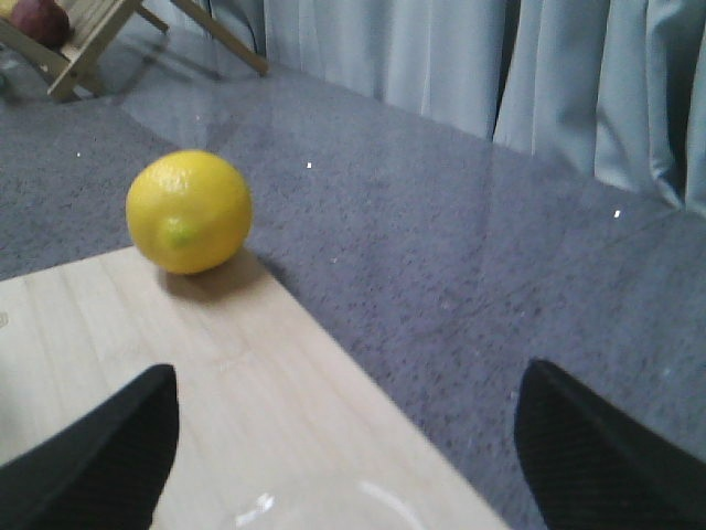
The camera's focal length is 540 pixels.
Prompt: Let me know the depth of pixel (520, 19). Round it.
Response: 51 centimetres.

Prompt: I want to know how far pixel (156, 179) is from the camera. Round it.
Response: 27 centimetres.

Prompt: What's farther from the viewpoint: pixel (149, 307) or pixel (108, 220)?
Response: Pixel (108, 220).

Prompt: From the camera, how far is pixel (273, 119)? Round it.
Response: 64 centimetres.

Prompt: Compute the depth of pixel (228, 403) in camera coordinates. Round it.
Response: 23 centimetres.

